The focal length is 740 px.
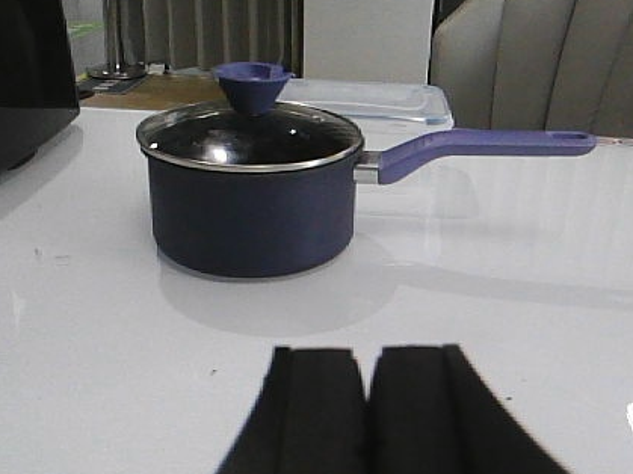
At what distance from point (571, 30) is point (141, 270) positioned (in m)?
1.235

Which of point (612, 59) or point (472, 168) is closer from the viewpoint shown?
point (472, 168)

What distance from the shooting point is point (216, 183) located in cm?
51.2

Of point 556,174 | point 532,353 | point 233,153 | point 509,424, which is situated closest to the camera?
point 509,424

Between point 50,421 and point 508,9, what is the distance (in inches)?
54.32

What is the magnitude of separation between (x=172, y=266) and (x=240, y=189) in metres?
0.097

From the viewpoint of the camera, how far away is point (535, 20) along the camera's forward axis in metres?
1.528

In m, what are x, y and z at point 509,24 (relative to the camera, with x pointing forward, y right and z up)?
(1.542, 0.409, 0.449)

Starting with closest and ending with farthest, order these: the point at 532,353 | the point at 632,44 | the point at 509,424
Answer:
1. the point at 509,424
2. the point at 532,353
3. the point at 632,44

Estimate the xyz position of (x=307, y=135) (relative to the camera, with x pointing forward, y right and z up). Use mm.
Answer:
(589, -7, 81)

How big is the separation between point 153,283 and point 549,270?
0.986ft

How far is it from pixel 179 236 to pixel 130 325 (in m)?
0.084

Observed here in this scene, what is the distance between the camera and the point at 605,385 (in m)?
0.445

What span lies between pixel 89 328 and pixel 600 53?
127.2cm

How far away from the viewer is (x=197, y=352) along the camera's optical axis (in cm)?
46.9

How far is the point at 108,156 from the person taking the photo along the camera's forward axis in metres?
0.787

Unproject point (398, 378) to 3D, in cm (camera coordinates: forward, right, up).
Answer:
(10.9, 1.2, -2.0)

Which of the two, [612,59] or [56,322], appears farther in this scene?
[612,59]

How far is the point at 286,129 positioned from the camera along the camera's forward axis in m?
0.591

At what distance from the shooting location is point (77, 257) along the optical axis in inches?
22.86

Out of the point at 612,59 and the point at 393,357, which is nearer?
the point at 393,357

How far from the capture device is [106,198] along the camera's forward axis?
684 millimetres

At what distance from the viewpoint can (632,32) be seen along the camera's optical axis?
1.393m
